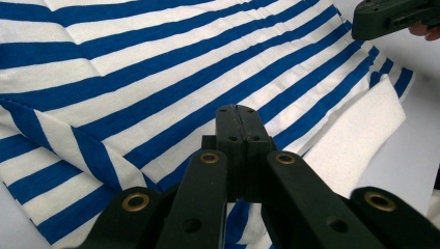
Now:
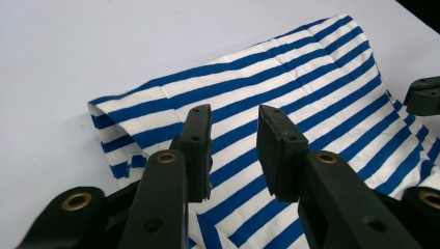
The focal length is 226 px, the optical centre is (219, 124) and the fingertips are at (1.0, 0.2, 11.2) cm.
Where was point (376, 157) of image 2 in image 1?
[322, 67]
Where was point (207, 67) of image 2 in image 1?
out of view
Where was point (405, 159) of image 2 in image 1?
[353, 69]
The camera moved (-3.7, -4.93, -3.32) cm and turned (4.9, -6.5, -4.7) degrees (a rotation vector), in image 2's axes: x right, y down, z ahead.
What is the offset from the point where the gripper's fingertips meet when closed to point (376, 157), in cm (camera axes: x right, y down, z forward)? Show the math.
Match in image 1: (322, 67)
Lens distortion: small
Corrected for the turn = (322, 67) rotated by (-4.9, 6.5, 4.7) degrees = (357, 94)
Shift in y = 94 - 157 = -63 px
Pixels from centre = 94 - 124 = -30 px
Depth = (focal length · move down - pixels from centre · move ahead) / shift = (226 · (-4.93) - (-30) · (-3.32)) / (-63) = (-1114.18 - 99.6) / (-63) = -1213.78 / (-63) = 19.3 cm
Right of the camera = (x - centre x) · depth / focal length = (376 - 219) · 19.3 / 226 = 13.4 cm
Down from the camera = (y - centre y) · depth / focal length = (157 - 124) · 19.3 / 226 = 2.8 cm
Offset = (right, down, depth) - fingertips = (13.4, 2.8, 19.3) - (1.0, 0.2, 11.2) = (12.4, 2.6, 8.1) cm
Is that point where the fingertips would close? no
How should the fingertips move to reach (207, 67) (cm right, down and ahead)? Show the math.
Match in image 1: out of view, so can't triangulate
Estimated depth ≈ 18.3 cm
Right of the camera = (x - centre x) · depth / focal length = (207 - 219) · 18.3 / 226 = -1.0 cm
Down from the camera = (y - centre y) · depth / focal length = (67 - 124) · 18.3 / 226 = -4.6 cm
Offset = (right, down, depth) - fingertips = (-1.0, -4.6, 18.3) - (1.0, 0.2, 11.2) = (-2.0, -4.8, 7.1) cm
Is that point where the fingertips would close? no
